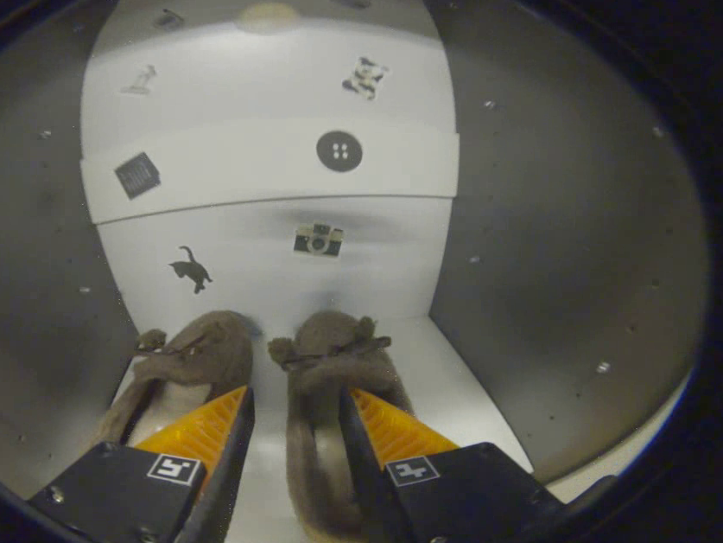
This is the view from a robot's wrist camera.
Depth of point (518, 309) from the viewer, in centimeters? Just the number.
20.2
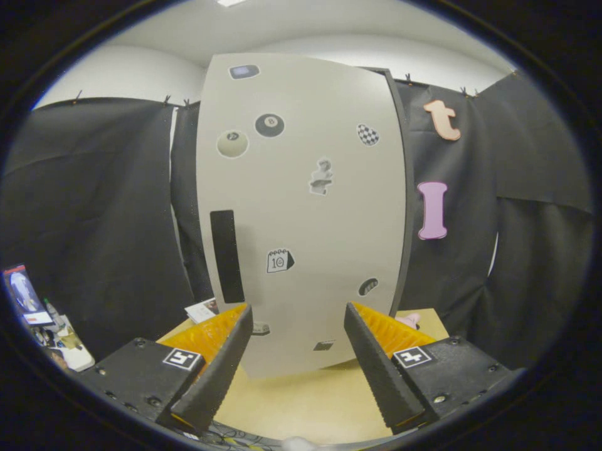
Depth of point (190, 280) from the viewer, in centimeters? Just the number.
113.3
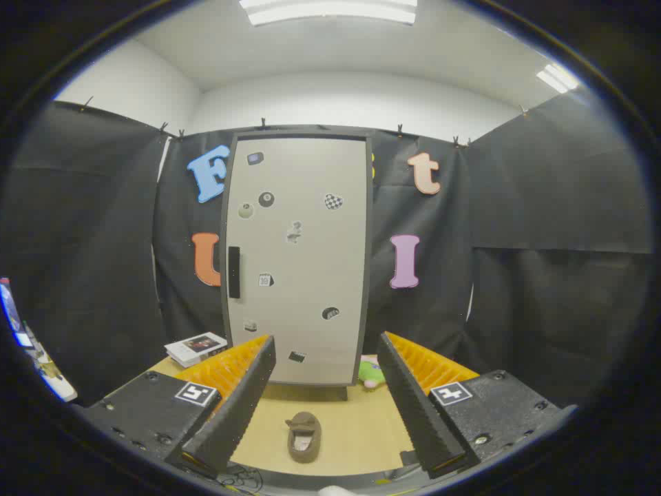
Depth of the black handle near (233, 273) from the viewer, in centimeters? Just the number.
56.2
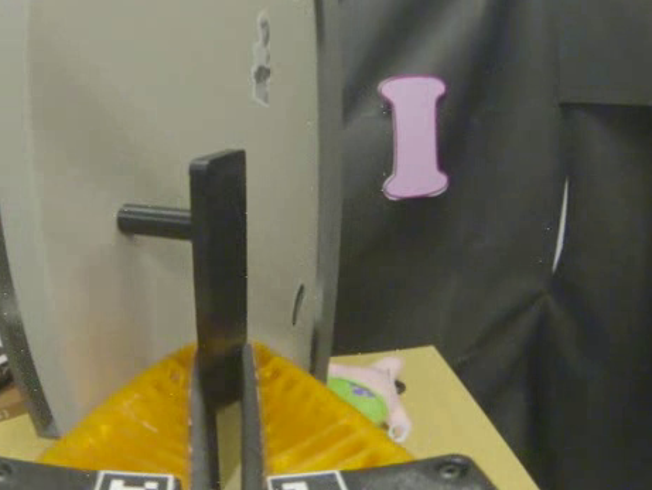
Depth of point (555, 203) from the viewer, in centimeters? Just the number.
122.1
